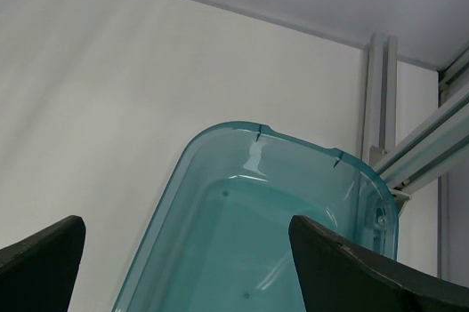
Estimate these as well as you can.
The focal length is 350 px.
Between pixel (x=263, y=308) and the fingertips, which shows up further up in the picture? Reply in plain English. The fingertips are further up in the picture.
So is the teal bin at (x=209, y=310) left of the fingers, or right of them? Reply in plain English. Horizontally, the teal bin at (x=209, y=310) is offset from the gripper to the right.
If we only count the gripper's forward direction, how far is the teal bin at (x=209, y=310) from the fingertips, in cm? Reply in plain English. The gripper's remaining advance to be level with the teal bin at (x=209, y=310) is 5.9 cm.
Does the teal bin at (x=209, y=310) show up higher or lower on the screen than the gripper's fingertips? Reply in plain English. The teal bin at (x=209, y=310) is lower in the shot.
